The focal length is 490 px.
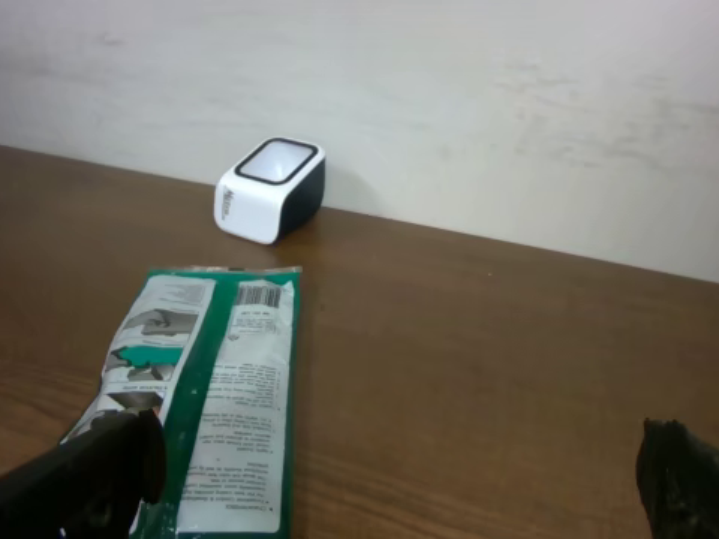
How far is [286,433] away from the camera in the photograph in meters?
0.30

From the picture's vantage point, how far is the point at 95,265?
1.605 feet

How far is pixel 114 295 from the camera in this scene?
0.44 metres

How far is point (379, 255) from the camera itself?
55.3 centimetres

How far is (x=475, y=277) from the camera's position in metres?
0.52

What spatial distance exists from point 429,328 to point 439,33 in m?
0.32

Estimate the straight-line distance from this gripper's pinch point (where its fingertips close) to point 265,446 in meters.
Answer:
0.21

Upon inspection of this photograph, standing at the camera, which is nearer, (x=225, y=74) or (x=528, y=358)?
(x=528, y=358)

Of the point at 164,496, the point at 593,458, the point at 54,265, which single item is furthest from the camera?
the point at 54,265

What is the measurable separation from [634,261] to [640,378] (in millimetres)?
230

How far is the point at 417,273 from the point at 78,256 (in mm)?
344

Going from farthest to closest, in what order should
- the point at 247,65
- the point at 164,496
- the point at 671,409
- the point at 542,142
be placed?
the point at 247,65
the point at 542,142
the point at 671,409
the point at 164,496

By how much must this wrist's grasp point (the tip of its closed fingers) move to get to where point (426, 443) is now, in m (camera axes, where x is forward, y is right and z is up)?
(0.223, 0.039, -0.080)

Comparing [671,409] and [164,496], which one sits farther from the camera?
[671,409]

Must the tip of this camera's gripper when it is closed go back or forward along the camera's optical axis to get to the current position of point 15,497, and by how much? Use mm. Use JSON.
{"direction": "back", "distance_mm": 28}

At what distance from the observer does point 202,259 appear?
514mm

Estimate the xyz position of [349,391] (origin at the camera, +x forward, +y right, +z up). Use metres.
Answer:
(0.356, -0.006, -0.089)

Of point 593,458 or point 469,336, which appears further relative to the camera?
point 469,336

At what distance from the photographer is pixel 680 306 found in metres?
0.50

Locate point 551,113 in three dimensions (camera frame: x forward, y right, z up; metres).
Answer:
(0.523, 0.213, 0.173)

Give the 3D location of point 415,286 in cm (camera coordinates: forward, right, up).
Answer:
(49.7, 5.8, -1.8)

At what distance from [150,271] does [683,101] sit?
1.858ft

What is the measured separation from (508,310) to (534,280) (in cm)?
7.8

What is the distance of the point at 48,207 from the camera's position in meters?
0.60

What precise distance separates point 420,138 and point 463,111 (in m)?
0.06

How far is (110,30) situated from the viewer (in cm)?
64.0

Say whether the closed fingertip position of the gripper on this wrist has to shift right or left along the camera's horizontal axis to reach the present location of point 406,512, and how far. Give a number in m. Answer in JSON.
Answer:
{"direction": "right", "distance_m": 0.022}
